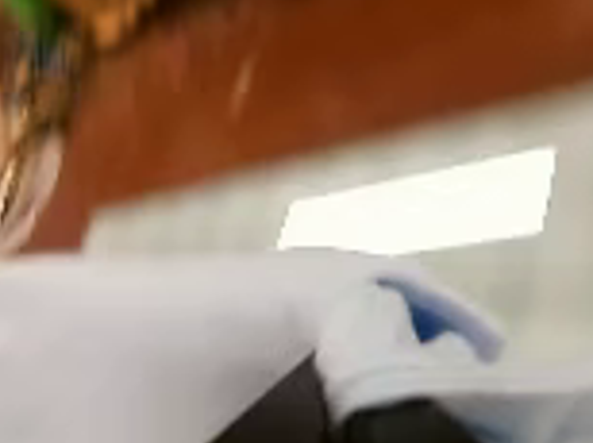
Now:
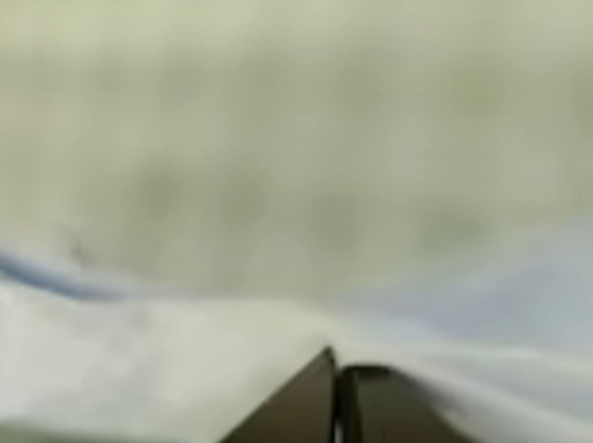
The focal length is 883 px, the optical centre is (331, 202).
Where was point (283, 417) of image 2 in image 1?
on the gripper
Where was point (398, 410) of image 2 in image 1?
on the gripper
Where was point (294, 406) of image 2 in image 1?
on the gripper
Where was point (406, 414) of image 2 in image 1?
on the gripper
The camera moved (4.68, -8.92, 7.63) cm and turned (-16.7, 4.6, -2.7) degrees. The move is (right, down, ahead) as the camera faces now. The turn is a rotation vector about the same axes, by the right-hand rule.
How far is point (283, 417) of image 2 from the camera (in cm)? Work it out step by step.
In image 1: it moves with the camera, so can't triangulate
Depth by eye ~ 15.4 cm
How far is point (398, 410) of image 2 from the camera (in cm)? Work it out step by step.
In image 1: it moves with the camera, so can't triangulate
Depth by eye ~ 15.8 cm
